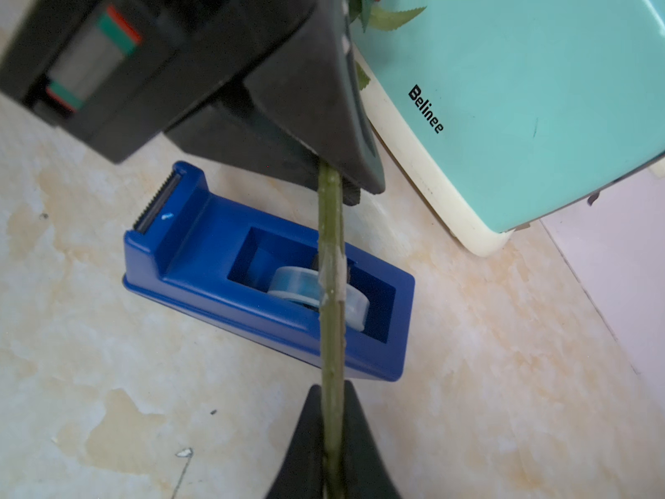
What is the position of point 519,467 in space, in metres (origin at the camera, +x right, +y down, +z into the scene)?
(0.168, 0.182, 0.258)

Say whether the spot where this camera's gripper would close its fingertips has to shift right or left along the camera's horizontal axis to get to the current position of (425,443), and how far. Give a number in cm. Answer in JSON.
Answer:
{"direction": "right", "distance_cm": 7.2}

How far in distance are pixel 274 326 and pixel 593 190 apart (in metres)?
0.240

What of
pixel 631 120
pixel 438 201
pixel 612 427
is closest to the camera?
pixel 631 120

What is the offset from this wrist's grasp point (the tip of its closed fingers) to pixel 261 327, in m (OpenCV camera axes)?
(-0.037, -0.010, 0.050)

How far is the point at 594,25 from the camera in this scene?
0.516ft

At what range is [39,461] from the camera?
131 millimetres

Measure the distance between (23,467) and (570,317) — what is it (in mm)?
511

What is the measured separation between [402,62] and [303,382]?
25.3 centimetres

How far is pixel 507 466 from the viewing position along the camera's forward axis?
25.3 cm

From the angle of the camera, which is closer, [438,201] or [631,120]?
[631,120]

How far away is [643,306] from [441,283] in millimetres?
373

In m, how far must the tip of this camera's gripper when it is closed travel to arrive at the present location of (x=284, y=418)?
0.105

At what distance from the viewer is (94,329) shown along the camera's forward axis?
0.497ft

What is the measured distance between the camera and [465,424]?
245mm

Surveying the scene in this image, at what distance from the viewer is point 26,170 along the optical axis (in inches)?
6.15

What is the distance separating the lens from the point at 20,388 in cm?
13.4

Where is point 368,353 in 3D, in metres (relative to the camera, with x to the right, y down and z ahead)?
(0.019, 0.050, 0.146)

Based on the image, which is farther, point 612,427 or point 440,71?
point 612,427

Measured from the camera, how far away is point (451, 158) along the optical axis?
248 millimetres

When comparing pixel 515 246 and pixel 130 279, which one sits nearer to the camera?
pixel 130 279

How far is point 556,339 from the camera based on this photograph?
0.341 meters

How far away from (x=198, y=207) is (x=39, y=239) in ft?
0.302

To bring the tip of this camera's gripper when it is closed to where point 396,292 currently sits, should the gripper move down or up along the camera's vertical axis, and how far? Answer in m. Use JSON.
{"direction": "up", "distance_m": 0.024}

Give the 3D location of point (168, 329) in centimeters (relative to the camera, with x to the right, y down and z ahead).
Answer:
(-9.8, 4.4, 16.7)

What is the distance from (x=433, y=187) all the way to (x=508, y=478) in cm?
24.8

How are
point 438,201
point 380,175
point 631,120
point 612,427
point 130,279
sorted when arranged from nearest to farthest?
1. point 380,175
2. point 130,279
3. point 631,120
4. point 438,201
5. point 612,427
